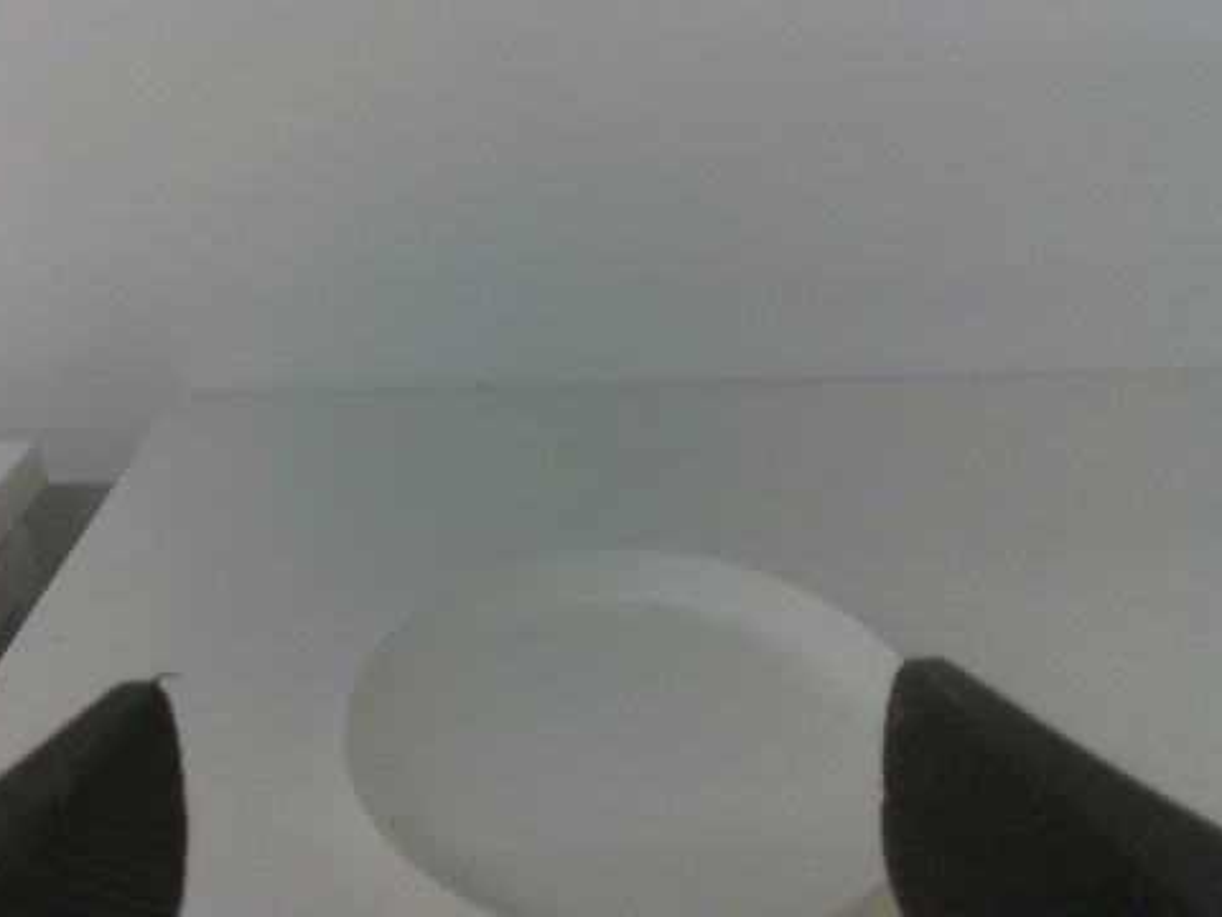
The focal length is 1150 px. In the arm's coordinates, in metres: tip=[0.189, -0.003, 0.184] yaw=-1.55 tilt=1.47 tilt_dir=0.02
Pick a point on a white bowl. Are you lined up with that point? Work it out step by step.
White bowl: pixel (625, 719)
Spot straight below the gripper: below the image
Error right in the image ≈ 0.036 m
Error up in the image ≈ 0.205 m
Image right, in the arm's axes = (cos(yaw), sin(yaw)) = (cos(-1.55), sin(-1.55)) = (0.021, -1.000)
Image up, in the arm's axes = (-sin(yaw), cos(yaw)) = (1.000, 0.021)
Move = error right × image right + error up × image up = 0.036 × (0.021, -1.000) + 0.205 × (1.000, 0.021) = (0.206, -0.032) m
Goal = tip + move = (0.189, -0.003) + (0.206, -0.032) = (0.395, -0.035) m
Length of the move = √(0.206² + (-0.032)²) = 0.208 m
Lined up (within 0.02 m)? 0.208 ≥ 0.02, so no
